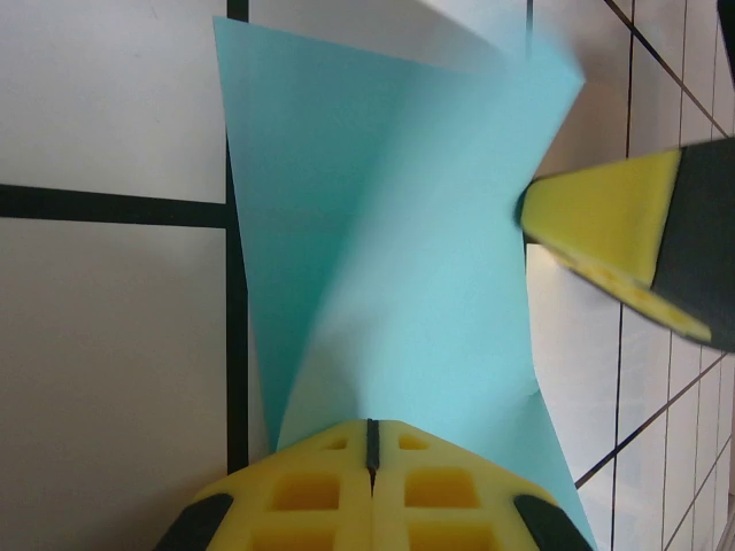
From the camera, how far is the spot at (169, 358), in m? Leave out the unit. 0.070
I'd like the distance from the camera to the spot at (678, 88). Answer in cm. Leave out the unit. 27.2
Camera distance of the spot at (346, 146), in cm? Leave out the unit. 9.2
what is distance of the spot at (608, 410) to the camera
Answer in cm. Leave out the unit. 21.0
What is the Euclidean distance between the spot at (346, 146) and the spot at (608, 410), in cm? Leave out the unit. 18.8
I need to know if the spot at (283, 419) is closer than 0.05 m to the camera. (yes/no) No.
